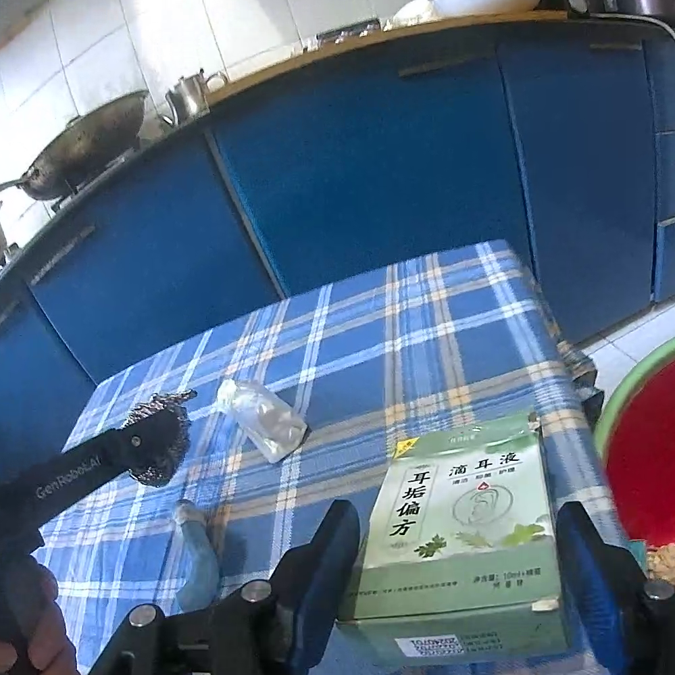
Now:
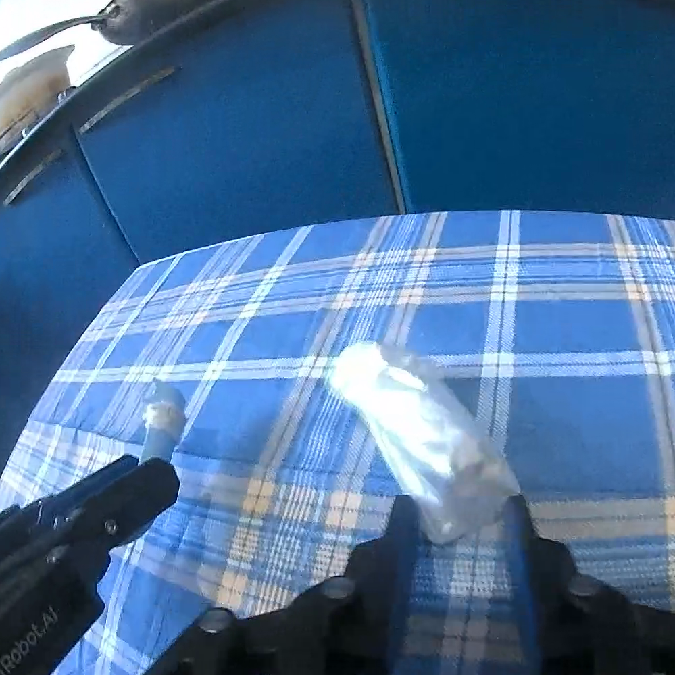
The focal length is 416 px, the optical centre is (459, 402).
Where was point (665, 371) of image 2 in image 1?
[397, 348]
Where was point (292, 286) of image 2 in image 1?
[203, 369]
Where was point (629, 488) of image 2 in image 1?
[366, 410]
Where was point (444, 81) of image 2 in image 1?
[290, 194]
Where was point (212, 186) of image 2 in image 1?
[141, 313]
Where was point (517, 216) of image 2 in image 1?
[330, 288]
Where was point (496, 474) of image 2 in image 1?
[288, 418]
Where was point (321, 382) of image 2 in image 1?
[221, 412]
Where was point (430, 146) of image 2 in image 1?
[293, 247]
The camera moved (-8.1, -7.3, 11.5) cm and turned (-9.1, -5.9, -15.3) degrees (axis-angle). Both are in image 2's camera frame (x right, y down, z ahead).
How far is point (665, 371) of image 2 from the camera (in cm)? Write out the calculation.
Same point in image 1: (397, 348)
Lens distortion: too large to triangulate
Estimated depth ≈ 15.3 cm
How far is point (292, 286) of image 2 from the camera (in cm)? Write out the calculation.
Same point in image 1: (203, 369)
Lens distortion: too large to triangulate
Estimated depth ≈ 23.0 cm
